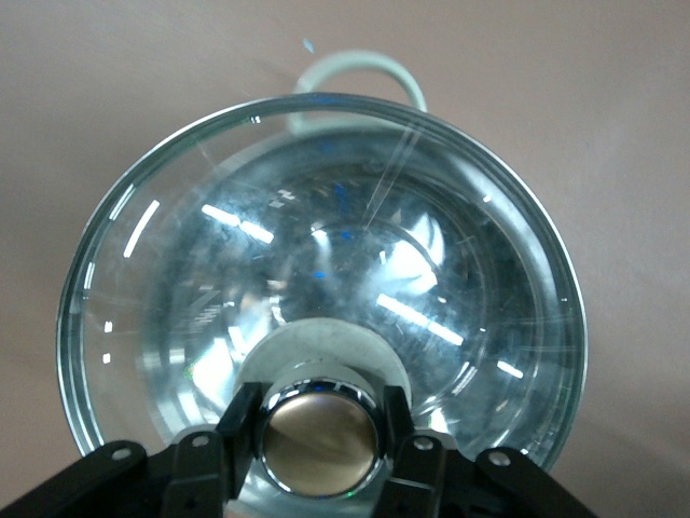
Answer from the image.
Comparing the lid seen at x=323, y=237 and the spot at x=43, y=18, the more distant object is the spot at x=43, y=18.
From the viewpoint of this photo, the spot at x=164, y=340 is 22cm away.
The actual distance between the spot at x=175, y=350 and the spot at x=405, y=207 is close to 14cm.
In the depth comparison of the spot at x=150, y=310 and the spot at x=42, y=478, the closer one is the spot at x=150, y=310.
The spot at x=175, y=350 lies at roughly 22cm from the camera.
